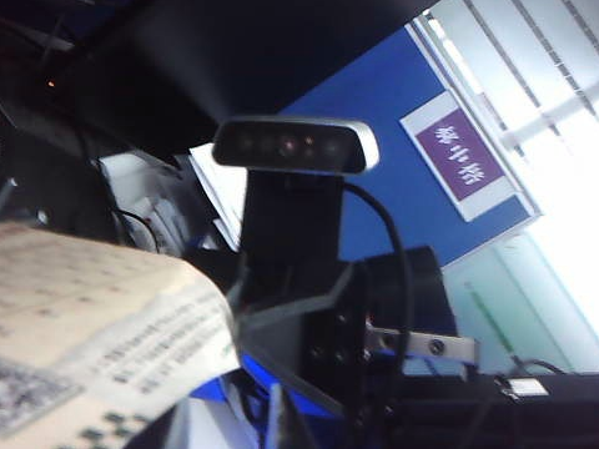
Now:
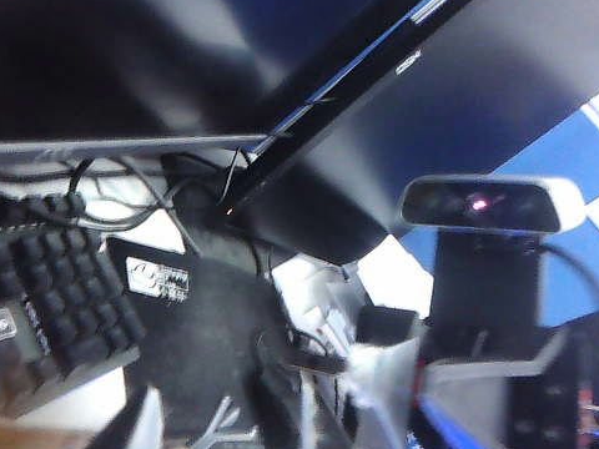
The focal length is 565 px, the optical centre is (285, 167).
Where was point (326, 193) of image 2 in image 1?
[159, 80]
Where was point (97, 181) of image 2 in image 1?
out of view
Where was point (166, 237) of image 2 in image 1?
out of view
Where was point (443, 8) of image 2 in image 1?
out of view
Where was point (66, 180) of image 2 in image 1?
out of view
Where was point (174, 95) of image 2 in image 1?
out of view
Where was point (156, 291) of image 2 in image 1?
out of view
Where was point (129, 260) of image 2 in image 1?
out of view
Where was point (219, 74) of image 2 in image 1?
out of view
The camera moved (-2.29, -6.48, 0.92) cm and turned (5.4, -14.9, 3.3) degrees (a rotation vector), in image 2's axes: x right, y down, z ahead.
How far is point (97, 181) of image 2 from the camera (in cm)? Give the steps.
Match in image 1: out of view, so can't triangulate
Depth by eye: about 51.8 cm
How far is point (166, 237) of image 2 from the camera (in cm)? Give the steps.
Match in image 1: out of view, so can't triangulate
Depth by eye: about 56.9 cm
